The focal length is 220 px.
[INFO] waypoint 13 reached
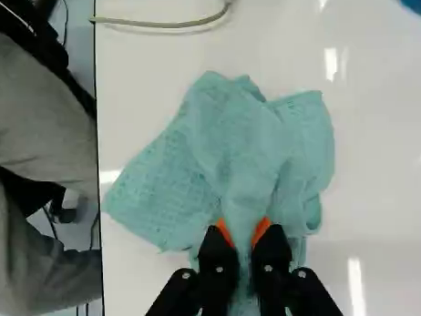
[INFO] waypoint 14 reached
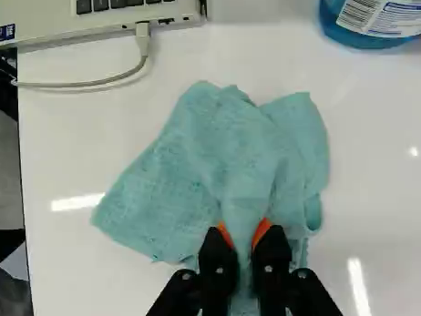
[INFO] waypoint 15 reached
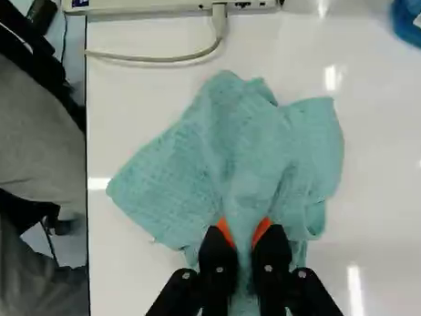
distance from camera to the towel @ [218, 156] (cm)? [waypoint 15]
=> The camera is 15.8 cm from the towel @ [218, 156].
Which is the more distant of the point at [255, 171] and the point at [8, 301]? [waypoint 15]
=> The point at [8, 301] is further away.
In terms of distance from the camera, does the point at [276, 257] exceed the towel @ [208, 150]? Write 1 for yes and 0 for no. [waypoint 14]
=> 0
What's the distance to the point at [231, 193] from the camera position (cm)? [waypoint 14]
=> Maybe 14.1 cm.
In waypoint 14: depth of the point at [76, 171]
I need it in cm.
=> Maybe 23.0 cm.
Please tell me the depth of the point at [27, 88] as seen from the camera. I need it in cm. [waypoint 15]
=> Its depth is about 49.2 cm.
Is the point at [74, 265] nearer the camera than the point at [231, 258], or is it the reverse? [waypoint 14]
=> the point at [231, 258]
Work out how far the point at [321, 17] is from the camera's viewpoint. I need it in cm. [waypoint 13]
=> Maybe 22.8 cm.
